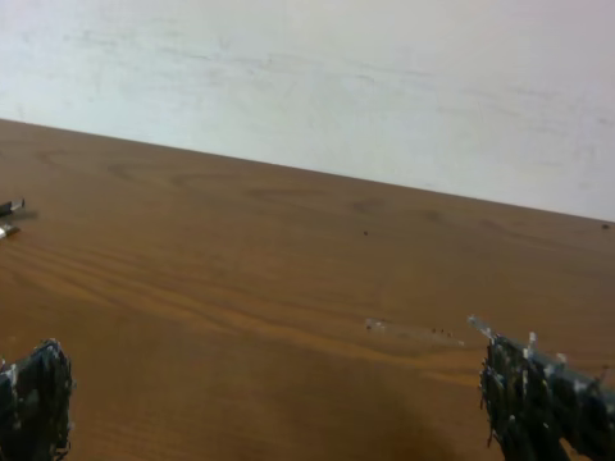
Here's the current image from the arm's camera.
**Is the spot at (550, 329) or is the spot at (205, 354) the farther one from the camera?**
The spot at (550, 329)

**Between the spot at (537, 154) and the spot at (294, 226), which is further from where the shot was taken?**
The spot at (537, 154)

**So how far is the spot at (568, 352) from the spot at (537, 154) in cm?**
30.1 cm

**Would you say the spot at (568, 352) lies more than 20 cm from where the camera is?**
Yes

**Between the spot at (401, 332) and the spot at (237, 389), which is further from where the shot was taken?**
The spot at (401, 332)

